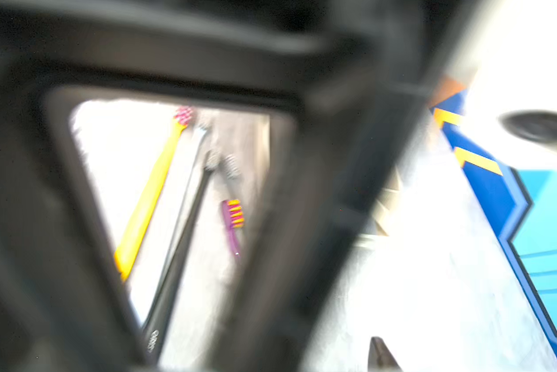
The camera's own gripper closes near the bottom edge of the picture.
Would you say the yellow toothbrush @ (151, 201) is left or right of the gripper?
Left

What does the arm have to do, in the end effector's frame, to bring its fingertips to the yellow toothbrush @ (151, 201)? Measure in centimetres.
Left: 12.8 centimetres; down: 3.0 centimetres; forward: 14.3 centimetres

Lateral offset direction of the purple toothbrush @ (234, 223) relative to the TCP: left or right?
Left

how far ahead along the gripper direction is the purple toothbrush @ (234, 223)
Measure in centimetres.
16.0 centimetres

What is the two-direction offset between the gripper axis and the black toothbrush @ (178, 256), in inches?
Left: 4.1 inches; down: 2.5 inches

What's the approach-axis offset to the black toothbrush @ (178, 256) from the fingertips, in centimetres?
12.3 centimetres

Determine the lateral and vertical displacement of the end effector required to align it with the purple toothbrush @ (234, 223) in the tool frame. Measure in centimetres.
Left: 6.9 centimetres; down: 6.0 centimetres

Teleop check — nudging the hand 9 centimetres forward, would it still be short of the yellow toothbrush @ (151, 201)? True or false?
True

